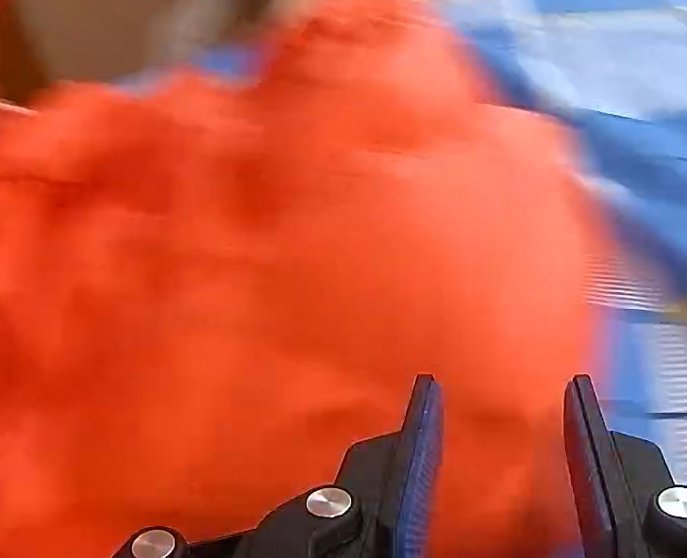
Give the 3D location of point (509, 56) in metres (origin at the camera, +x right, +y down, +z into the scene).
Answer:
(0.112, -0.160, 0.382)

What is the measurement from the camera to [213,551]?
7.6cm

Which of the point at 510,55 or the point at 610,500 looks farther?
the point at 510,55

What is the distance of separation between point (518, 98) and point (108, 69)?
1575 mm

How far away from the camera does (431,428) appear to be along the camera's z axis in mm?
99

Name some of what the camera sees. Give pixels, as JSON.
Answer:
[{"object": "jacket", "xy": [125, 282]}]

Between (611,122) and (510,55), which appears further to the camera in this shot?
(510,55)

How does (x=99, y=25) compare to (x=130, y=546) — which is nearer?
(x=130, y=546)

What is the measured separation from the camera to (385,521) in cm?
7.5

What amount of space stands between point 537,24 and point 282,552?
1.444 ft

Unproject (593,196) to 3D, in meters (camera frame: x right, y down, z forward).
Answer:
(0.121, -0.041, 0.265)

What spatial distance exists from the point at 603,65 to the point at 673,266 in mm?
192

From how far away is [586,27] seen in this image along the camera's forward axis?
0.387m

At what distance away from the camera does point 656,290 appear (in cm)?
21.6

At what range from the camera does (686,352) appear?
0.191 m

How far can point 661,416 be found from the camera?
0.176 metres

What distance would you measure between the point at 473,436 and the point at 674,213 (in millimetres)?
189

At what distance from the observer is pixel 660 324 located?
20.4 cm
